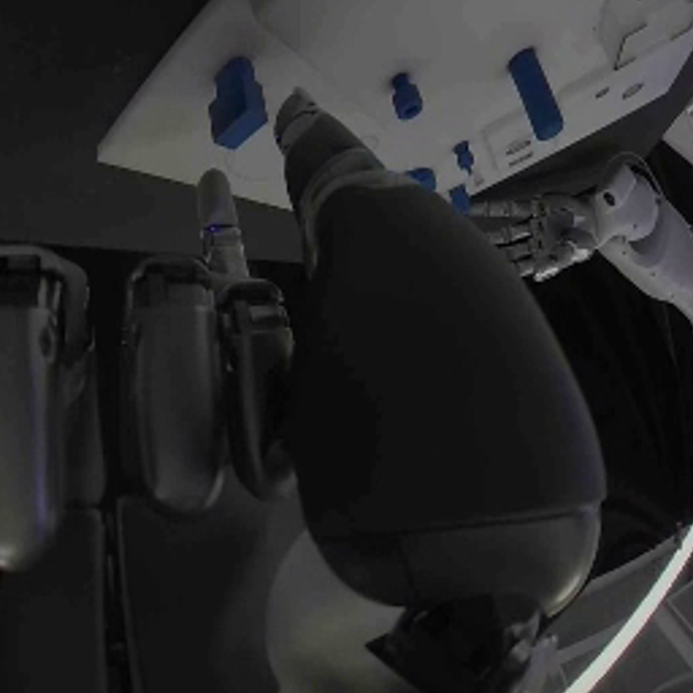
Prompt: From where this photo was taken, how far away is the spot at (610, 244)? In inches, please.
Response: Close to 17.5 inches.

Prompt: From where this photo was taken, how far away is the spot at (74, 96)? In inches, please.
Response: Close to 4.3 inches.

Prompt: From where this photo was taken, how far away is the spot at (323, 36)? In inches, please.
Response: Close to 4.2 inches.

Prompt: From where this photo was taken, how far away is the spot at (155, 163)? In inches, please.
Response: Close to 6.6 inches.

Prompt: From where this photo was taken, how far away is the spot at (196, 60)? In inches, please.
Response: Close to 4.5 inches.

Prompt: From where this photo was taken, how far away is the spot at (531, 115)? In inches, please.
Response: Close to 6.0 inches.

